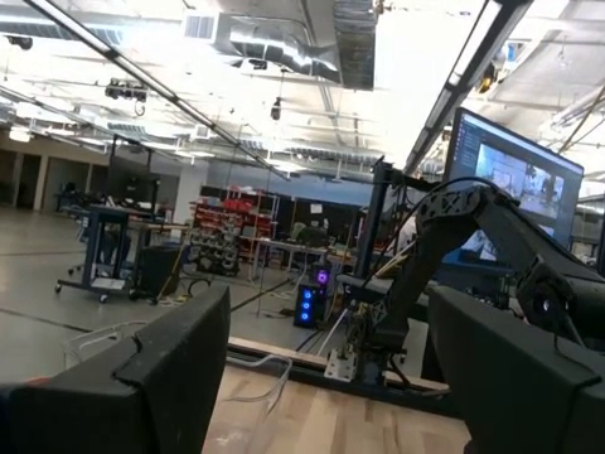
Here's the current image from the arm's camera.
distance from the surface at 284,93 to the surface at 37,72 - 8.8 feet.
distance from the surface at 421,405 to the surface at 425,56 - 10.8 feet.
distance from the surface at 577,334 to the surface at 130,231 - 11.3 feet.
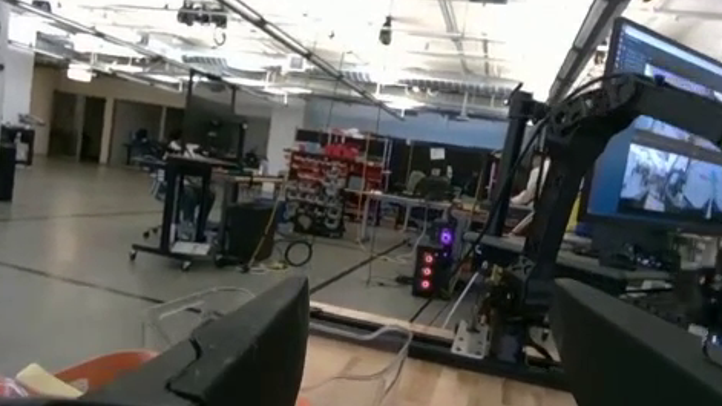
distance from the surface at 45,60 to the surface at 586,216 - 18.0 feet.
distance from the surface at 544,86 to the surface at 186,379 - 16.6 feet.
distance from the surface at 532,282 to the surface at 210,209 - 9.9 feet.
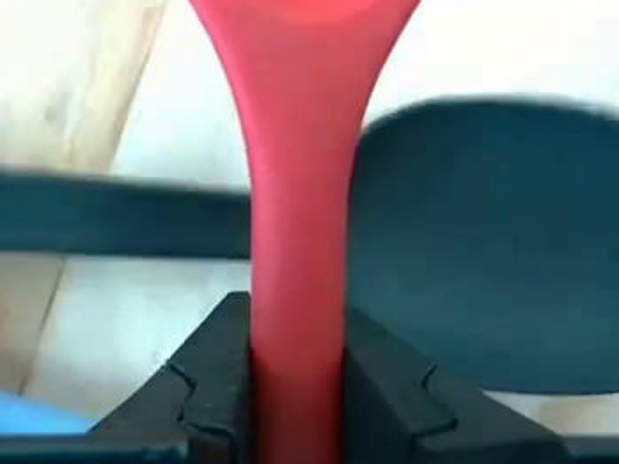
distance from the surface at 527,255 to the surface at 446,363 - 0.1 feet.
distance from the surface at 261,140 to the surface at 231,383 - 0.1 feet.
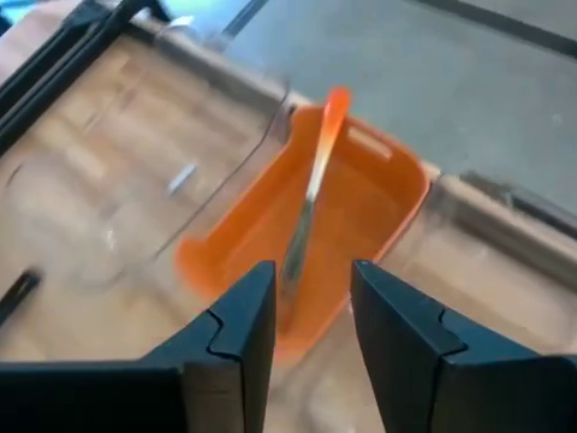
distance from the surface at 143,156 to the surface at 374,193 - 0.9 feet.
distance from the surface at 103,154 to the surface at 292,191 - 0.8 feet.
